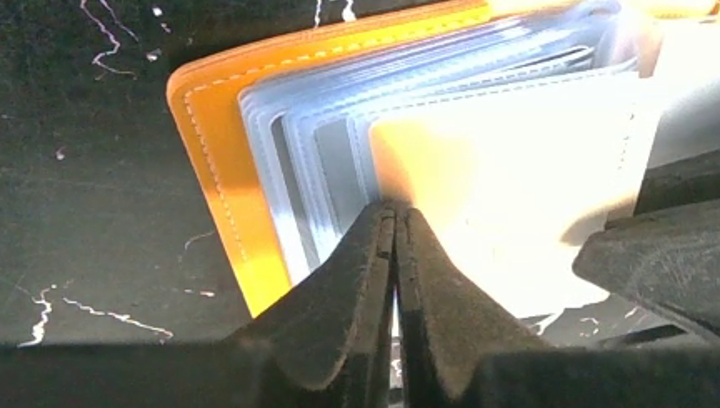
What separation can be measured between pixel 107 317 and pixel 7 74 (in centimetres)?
8.6

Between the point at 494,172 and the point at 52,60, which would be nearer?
the point at 52,60

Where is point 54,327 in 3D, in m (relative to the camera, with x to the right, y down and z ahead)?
(-0.074, 0.029, 0.182)

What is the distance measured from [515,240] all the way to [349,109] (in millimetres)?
56

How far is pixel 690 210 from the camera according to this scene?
0.143 meters

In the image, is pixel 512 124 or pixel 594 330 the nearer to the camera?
pixel 512 124

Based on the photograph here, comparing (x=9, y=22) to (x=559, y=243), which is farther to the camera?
(x=559, y=243)

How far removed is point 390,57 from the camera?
4.87 inches

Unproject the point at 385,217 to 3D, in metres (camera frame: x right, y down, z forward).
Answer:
(0.005, 0.002, 0.133)

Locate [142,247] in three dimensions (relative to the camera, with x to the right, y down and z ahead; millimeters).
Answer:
(-47, 9, 163)

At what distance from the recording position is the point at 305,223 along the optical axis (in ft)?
0.484

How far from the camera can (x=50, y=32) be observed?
109 millimetres

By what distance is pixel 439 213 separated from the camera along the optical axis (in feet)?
0.493

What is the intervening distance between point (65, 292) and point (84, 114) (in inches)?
2.40

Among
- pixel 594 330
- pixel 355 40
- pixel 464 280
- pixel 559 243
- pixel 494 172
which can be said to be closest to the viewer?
pixel 464 280

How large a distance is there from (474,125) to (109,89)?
6.5 centimetres

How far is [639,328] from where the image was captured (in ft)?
0.969

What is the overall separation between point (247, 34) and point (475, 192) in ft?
0.187

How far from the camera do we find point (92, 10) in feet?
0.354

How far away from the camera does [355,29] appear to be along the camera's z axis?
12.1 centimetres

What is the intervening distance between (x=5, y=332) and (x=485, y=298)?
133 mm

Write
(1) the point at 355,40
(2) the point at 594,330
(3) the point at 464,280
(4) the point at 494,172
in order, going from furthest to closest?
(2) the point at 594,330
(4) the point at 494,172
(1) the point at 355,40
(3) the point at 464,280

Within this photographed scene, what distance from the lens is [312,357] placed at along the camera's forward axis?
0.075 m
